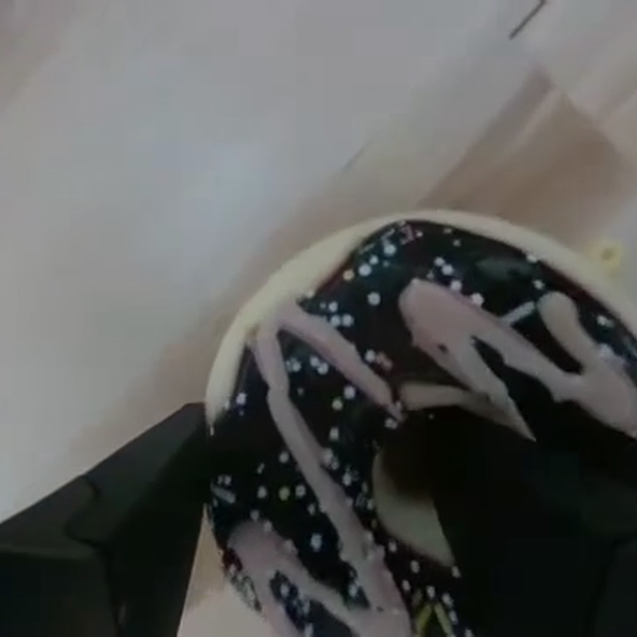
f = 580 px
Relative to the hand, does the chocolate-iced donut at [478, 337] fall on the left or right? Return JSON.
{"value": "right"}
What's the range from the camera to the chocolate-iced donut at [478, 337] in inches? Return JSON.
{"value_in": 3.3}
